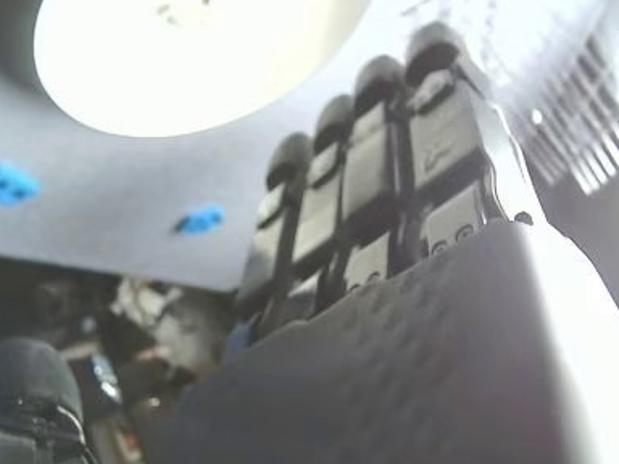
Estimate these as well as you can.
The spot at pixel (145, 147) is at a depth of 400 mm.
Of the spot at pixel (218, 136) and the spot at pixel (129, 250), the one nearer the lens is the spot at pixel (218, 136).
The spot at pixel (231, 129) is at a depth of 432 mm.
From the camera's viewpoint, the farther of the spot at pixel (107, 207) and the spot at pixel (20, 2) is the spot at pixel (107, 207).
